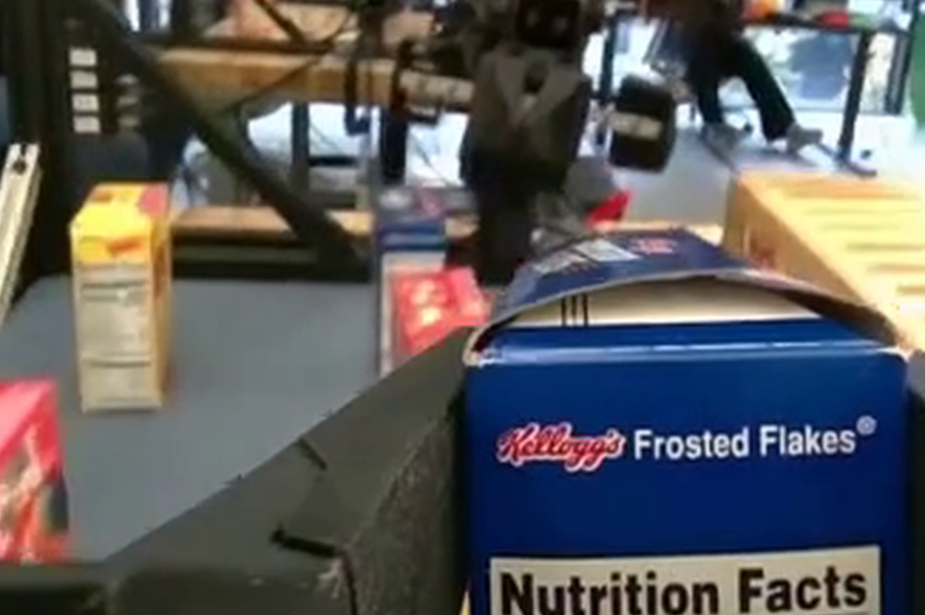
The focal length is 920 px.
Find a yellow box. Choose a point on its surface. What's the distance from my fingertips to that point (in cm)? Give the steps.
Where the fingertips would meet: at (688, 367), depth ~ 10.9 cm
Yellow box: at (123, 222), depth ~ 50.8 cm
Forward = object depth - fingertip depth = 50.8 - 10.9 = 39.9 cm
Right of the fingertips ~ -27.7 cm
Down from the fingertips ~ -1.3 cm
Distance = sqrt(forward**2 + right**2 + down**2) = sqrt(39.9**2 + (-27.7)**2 + (-1.3)**2) = 48.6 cm
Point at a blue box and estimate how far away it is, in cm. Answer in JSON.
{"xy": [690, 389], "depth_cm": 8.2}
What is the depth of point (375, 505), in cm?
6.4
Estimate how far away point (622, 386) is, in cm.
8.2
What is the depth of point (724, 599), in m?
0.083
